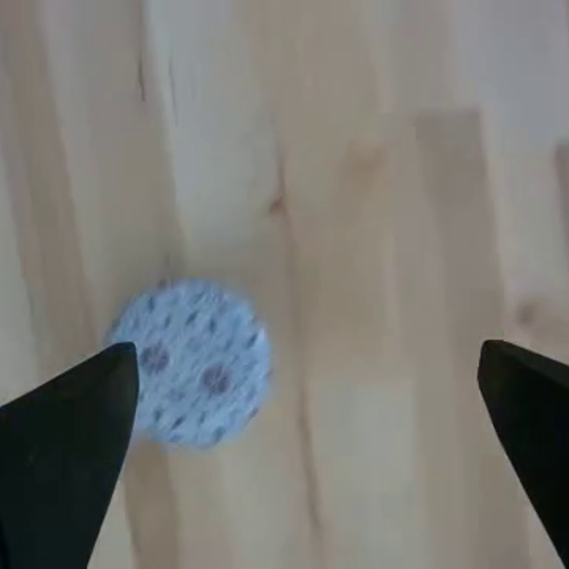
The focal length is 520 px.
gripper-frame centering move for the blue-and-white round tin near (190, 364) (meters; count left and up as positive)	0.041, -0.039
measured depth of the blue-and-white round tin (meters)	0.188
